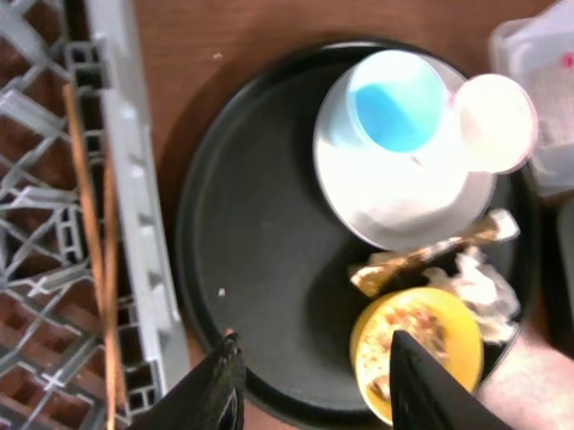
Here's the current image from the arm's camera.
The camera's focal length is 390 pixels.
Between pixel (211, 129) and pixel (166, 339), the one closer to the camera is pixel (166, 339).
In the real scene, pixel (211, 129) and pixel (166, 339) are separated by 164 mm, point to point.
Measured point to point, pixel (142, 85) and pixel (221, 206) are 115 mm apart.
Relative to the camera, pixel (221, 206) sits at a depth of 338 mm.
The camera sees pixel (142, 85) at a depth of 321 mm.
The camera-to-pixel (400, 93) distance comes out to 323 mm.
